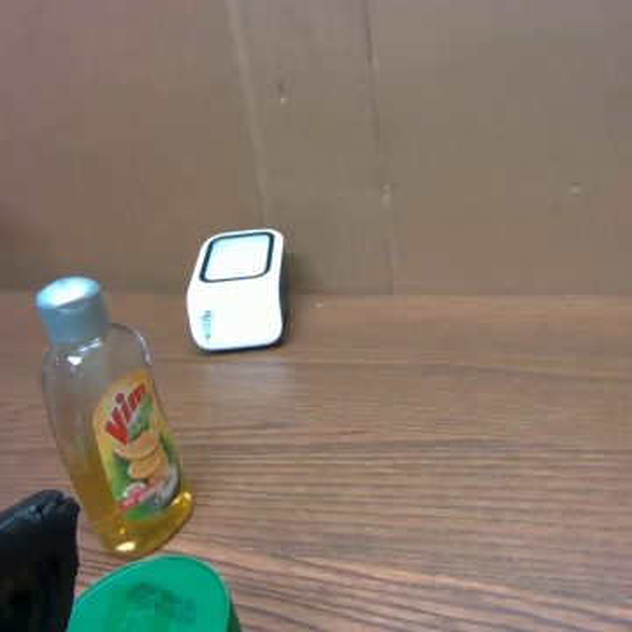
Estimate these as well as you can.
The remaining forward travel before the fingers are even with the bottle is 17.9 cm.
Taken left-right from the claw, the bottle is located 14.2 cm to the left.
